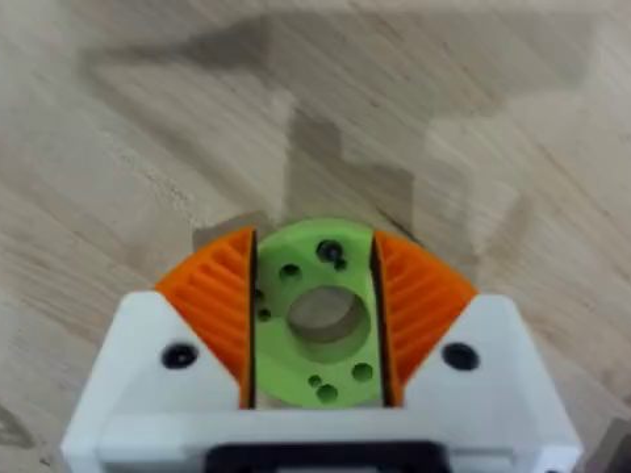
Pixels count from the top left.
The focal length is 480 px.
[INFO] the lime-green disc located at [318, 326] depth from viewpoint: 23.0 cm
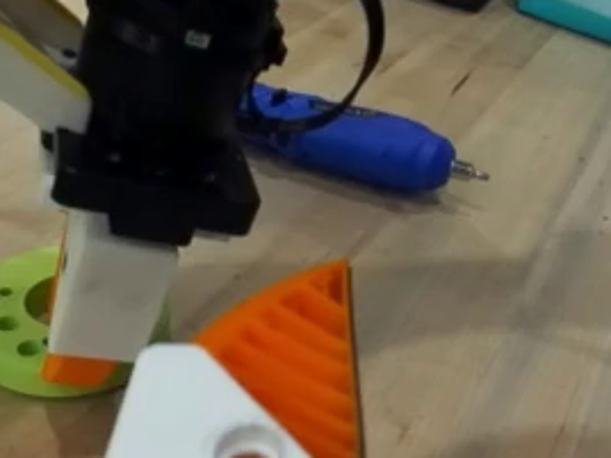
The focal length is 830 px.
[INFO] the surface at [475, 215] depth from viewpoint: 52.1 cm
